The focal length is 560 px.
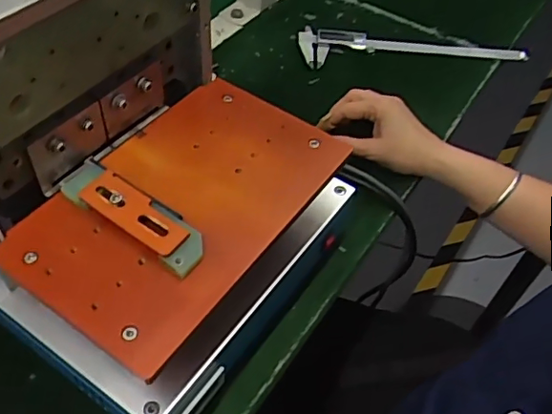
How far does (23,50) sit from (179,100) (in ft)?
0.531

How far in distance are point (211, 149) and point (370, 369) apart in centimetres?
31.8

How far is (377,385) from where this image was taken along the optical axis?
23.02 inches

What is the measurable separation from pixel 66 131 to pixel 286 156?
15.8 centimetres

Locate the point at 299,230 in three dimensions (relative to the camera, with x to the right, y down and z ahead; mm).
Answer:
(18, 18, 435)

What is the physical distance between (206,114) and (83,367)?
0.688ft

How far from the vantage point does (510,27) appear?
0.934 m

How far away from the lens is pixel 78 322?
33.1 centimetres

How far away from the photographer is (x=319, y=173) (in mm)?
422

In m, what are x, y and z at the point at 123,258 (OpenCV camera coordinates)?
(-0.097, 0.033, 0.355)

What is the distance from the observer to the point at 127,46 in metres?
0.378

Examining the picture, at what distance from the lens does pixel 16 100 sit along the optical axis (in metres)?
0.322

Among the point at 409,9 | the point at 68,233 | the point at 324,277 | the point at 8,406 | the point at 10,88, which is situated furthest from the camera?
the point at 409,9

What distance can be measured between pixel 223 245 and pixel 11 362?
19.7 cm

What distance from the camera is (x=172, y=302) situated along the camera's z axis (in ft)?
1.121

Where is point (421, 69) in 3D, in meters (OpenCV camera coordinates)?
(0.181, -0.171, 0.696)

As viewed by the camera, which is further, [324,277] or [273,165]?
[324,277]

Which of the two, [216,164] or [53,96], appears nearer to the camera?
[53,96]

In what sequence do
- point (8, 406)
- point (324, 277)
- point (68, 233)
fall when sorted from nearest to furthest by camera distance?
point (68, 233) < point (8, 406) < point (324, 277)

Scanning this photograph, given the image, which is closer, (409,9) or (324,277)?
(324,277)

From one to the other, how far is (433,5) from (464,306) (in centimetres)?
69.5

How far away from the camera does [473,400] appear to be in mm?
317

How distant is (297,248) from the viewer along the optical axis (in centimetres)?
43.7
